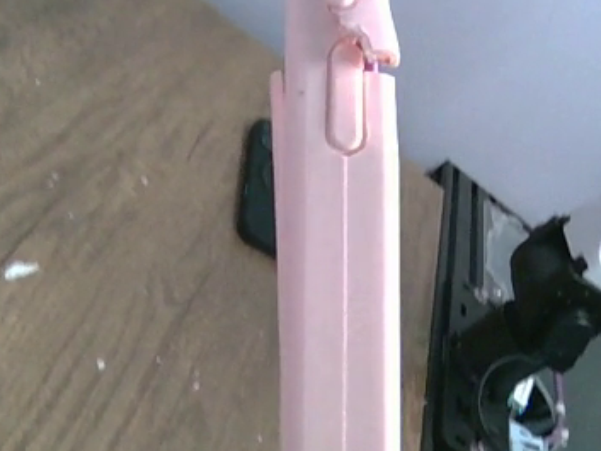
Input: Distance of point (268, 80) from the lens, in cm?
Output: About 67.3cm.
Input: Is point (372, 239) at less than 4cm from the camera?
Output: no
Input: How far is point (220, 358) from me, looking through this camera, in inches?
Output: Depth: 16.5in.
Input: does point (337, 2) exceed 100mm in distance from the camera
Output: no
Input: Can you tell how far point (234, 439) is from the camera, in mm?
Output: The depth is 386mm.
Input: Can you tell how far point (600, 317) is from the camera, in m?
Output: Roughly 0.457m from the viewpoint.
